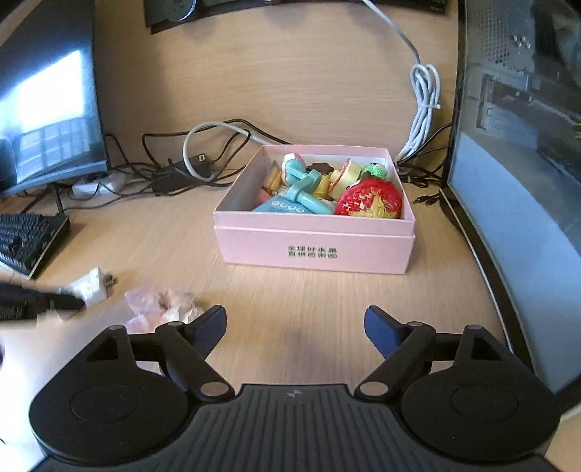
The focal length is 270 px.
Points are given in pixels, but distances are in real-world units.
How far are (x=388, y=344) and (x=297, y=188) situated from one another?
0.22 metres

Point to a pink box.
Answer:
[316,247]

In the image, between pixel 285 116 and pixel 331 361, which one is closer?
pixel 331 361

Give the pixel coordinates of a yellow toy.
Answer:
(346, 176)

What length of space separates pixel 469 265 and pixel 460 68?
256 millimetres

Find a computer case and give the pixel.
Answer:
(519, 145)

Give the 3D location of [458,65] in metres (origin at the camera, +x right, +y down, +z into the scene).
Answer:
(0.213, -0.239, 0.244)

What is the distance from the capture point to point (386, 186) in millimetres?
264

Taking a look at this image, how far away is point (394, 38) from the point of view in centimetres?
29.5

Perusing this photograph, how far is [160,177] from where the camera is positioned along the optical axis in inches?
16.76

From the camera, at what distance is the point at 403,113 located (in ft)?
1.23

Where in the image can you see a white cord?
[423,105]

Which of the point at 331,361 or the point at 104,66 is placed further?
the point at 104,66

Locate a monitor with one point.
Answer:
(47, 101)

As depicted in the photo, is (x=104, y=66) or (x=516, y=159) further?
(x=104, y=66)

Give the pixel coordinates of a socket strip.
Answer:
(174, 7)

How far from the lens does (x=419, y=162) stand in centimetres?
40.4

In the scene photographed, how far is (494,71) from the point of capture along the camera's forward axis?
0.23 metres

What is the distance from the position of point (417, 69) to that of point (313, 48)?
0.16 m

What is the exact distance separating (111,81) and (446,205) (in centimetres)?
65.1

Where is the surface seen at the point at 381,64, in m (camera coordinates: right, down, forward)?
(0.132, -0.281, 0.329)

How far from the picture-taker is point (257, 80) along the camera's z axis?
1.226 ft

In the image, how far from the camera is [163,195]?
0.44 m
